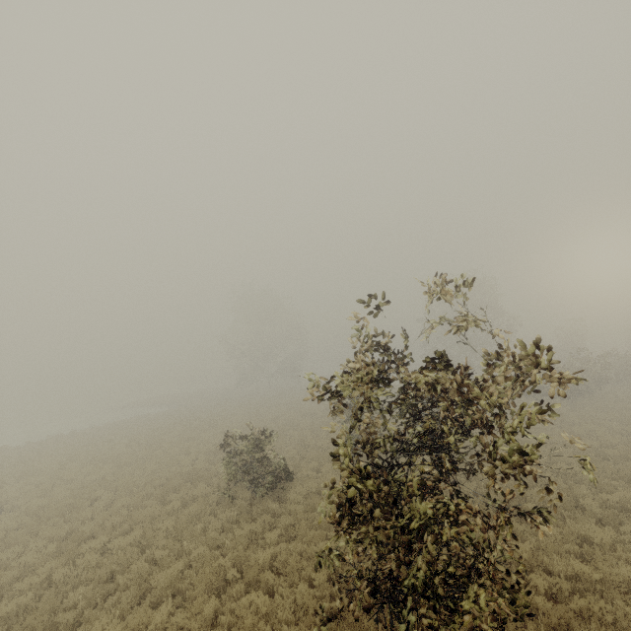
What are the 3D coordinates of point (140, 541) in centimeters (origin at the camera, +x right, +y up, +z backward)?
(-579, -748, -1043)

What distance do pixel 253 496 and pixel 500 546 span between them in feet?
37.5

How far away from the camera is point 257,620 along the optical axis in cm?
688

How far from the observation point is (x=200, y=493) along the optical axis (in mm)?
13555

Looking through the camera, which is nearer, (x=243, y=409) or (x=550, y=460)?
(x=550, y=460)

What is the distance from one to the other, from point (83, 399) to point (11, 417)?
87.2 feet

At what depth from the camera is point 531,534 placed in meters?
9.39

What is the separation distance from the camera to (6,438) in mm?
33938

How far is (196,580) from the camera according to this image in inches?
336

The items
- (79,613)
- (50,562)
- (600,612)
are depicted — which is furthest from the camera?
(50,562)

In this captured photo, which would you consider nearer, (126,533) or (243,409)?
(126,533)

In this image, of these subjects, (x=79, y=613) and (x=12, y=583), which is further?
(x=12, y=583)

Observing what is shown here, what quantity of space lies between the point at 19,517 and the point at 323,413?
19.8m

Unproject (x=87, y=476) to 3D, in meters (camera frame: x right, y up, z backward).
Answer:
(-12.51, -8.84, -17.30)

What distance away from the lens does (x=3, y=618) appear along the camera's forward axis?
7.71 m

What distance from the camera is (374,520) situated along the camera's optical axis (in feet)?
15.9

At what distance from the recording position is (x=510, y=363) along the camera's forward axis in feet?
16.3

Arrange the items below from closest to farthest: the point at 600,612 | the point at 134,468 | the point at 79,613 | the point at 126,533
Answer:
1. the point at 600,612
2. the point at 79,613
3. the point at 126,533
4. the point at 134,468

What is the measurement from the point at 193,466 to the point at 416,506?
15430 millimetres

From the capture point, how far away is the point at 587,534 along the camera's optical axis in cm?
890
